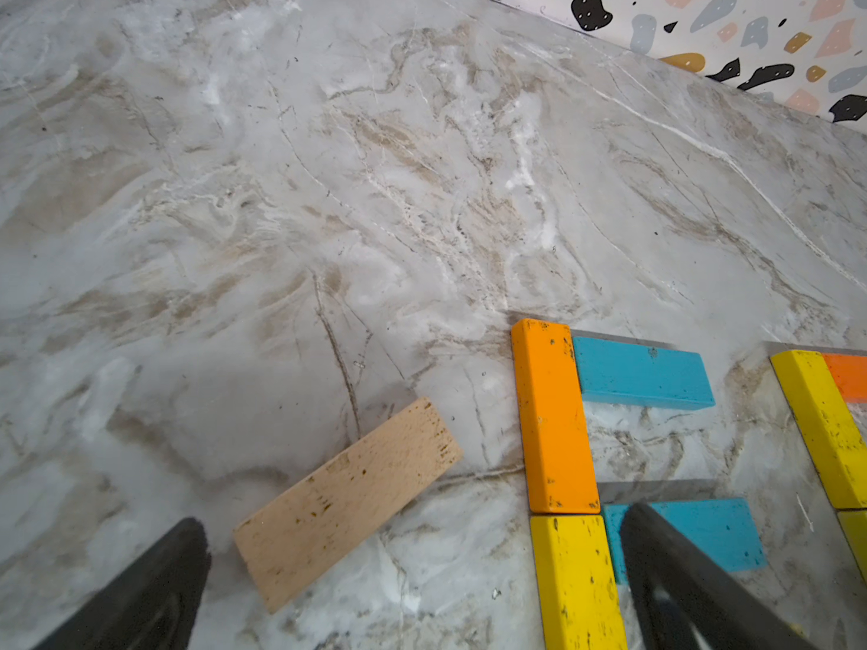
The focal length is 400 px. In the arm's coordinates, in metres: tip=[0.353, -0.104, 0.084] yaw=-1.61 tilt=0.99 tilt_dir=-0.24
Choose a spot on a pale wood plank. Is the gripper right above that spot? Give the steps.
Pale wood plank: at (348, 503)
Where the gripper would land: (350, 535)
Error right in the picture ≈ -0.001 m
Error up in the picture ≈ 0.010 m
Picture right, in the arm's axes = (cos(yaw), sin(yaw)) = (cos(-1.61), sin(-1.61)) = (-0.039, -0.999)
Picture up, in the arm's axes = (-sin(yaw), cos(yaw)) = (0.999, -0.039)
Move = error right × picture right + error up × picture up = -0.001 × (-0.039, -0.999) + 0.010 × (0.999, -0.039) = (0.010, 0.001) m
New position = tip + move = (0.353, -0.104) + (0.010, 0.001) = (0.363, -0.103) m
Length of the move = √(0.010² + 0.001²) = 0.010 m
Lined up (within 0.02 m)? 0.010 < 0.02, so yes
